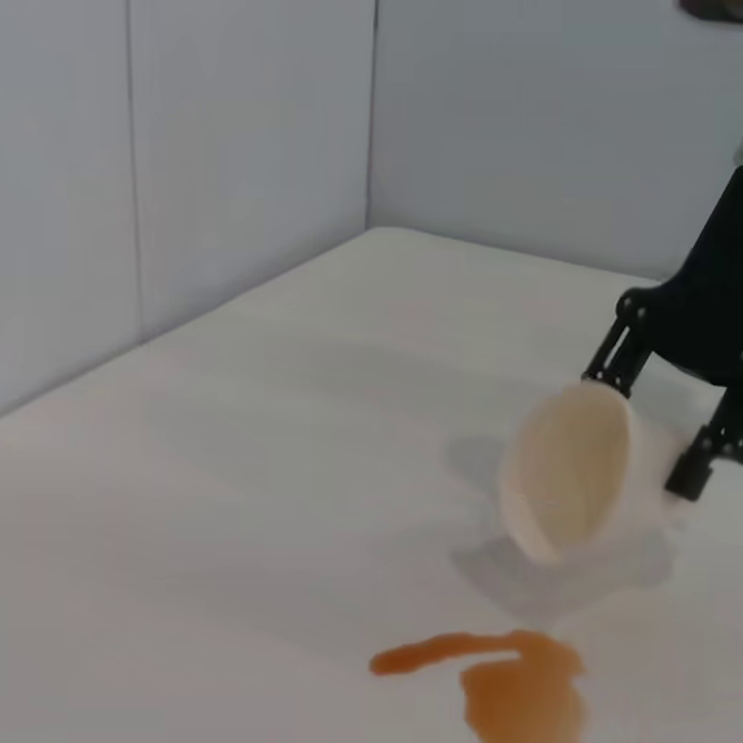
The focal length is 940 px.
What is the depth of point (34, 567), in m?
0.41
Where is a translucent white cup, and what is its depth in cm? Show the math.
Position in the image: (588, 465)
Opposite edges: (500, 496), (681, 438)
Size in the image = sqrt((681 - 500)^2 + (496 - 438)^2) = 190 px
Real size: about 8.4 cm
Depth = focal length * real size / size in the image = 940 * 8.4 / 190 = 41.6 cm
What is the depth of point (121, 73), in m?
0.56
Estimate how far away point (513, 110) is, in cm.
88.1
